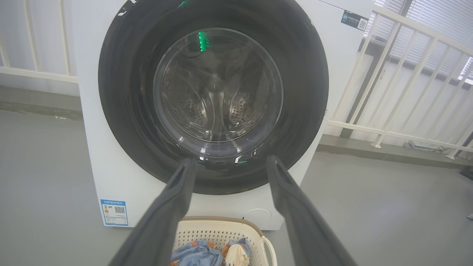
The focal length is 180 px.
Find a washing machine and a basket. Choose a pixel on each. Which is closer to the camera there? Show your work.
Washing machine: at (212, 76), depth ≈ 42.7 cm
Basket: at (215, 229), depth ≈ 53.6 cm
Depths: 42.7 < 53.6
Closer: washing machine
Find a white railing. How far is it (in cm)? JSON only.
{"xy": [381, 130], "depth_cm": 162.5}
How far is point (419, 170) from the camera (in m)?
1.559
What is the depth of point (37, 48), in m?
1.038
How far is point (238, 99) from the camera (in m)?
0.463
